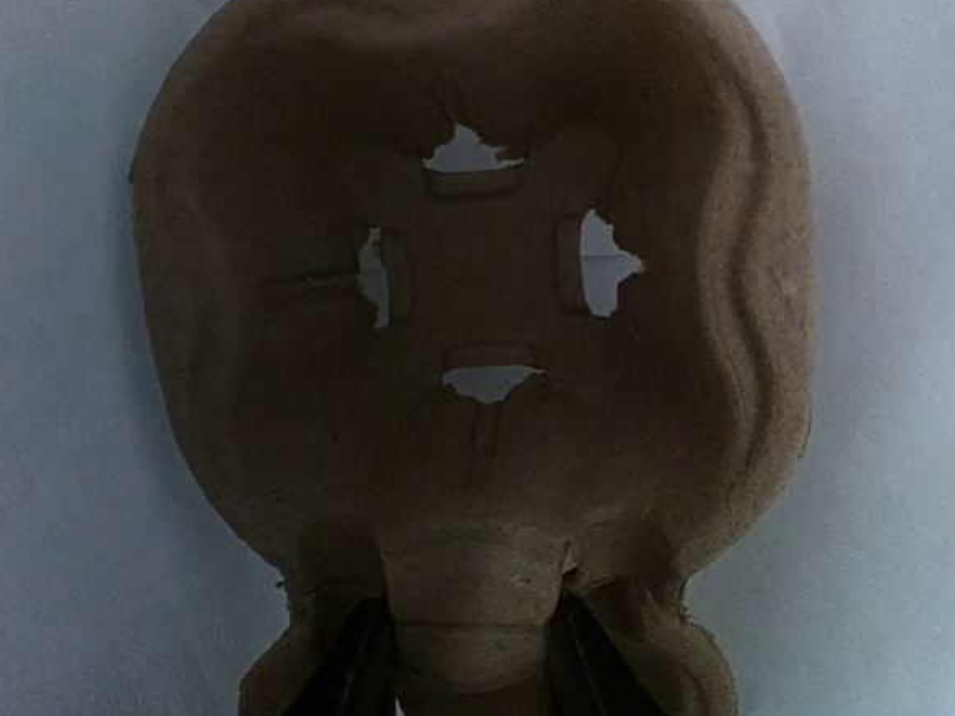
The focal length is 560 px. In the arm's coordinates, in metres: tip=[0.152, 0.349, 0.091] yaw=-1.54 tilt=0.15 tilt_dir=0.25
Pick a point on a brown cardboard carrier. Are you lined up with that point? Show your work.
Brown cardboard carrier: at (601, 64)
Going straight down, the gripper lands at: (468, 620)
Error right in the image: about 0.024 m
Error up in the image: about 0.096 m
Image right, in the arm's axes = (cos(yaw), sin(yaw)) = (cos(-1.54), sin(-1.54)) = (0.031, -1.000)
Image up, in the arm's axes = (-sin(yaw), cos(yaw)) = (1.000, 0.031)
Move = error right * image right + error up * image up = 0.024 * (0.031, -1.000) + 0.096 * (1.000, 0.031) = (0.097, -0.021) m
Goal = tip + move = (0.152, 0.349) + (0.097, -0.021) = (0.249, 0.328) m
Length of the move = sqrt(0.097^2 + (-0.021)^2) = 0.099 m
Lined up (within 0.02 m)? 0.099 >= 0.02, so no
